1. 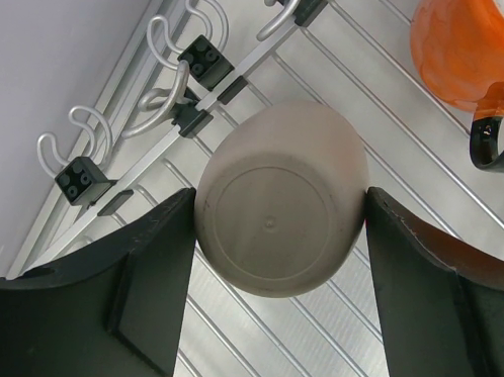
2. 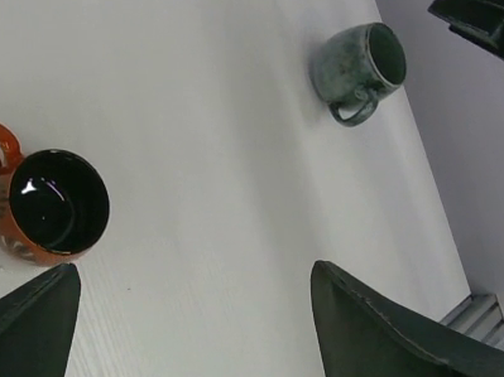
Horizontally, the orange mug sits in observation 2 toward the left.
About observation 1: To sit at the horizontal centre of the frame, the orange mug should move left.
